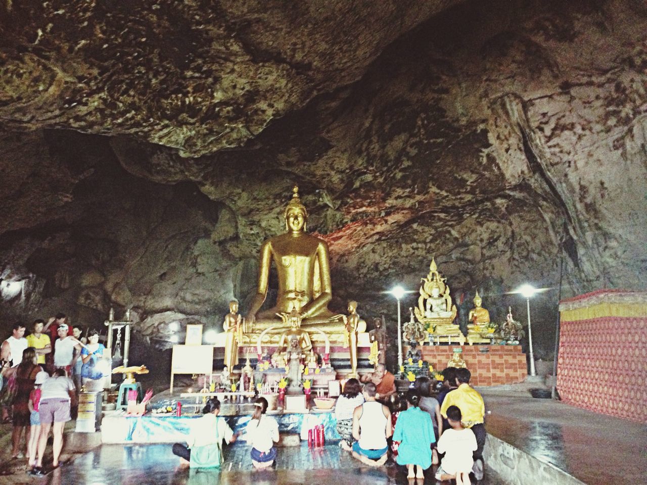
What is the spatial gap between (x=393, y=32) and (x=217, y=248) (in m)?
7.40

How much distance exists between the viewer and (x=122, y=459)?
502 centimetres

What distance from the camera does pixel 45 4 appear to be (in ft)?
15.9

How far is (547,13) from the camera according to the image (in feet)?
25.0

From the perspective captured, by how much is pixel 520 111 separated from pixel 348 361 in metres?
5.52

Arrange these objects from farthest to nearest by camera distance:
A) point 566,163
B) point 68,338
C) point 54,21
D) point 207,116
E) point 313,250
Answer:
1. point 313,250
2. point 566,163
3. point 207,116
4. point 68,338
5. point 54,21

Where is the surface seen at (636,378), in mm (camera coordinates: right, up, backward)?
(3440, -1491, -5297)

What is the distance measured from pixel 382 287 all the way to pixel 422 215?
2660 mm

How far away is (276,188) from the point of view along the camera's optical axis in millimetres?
10703

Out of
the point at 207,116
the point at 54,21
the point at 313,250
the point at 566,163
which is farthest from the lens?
the point at 313,250

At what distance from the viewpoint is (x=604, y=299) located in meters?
6.01

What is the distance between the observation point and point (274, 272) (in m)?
12.1

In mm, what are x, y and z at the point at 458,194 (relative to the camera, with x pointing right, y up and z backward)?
(2884, 1033, -10320)

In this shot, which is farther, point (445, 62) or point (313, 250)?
point (313, 250)

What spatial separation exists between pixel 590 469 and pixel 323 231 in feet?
27.4

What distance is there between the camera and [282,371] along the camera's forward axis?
756 cm

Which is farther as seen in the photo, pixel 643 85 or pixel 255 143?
pixel 255 143

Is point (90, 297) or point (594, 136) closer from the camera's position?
point (594, 136)

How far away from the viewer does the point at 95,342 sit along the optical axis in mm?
6398

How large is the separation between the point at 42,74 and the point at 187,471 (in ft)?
14.9

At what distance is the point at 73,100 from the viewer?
5.95 metres

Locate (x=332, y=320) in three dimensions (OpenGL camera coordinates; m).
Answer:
(0.16, -1.44, -8.98)

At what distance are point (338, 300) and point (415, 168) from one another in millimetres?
4695
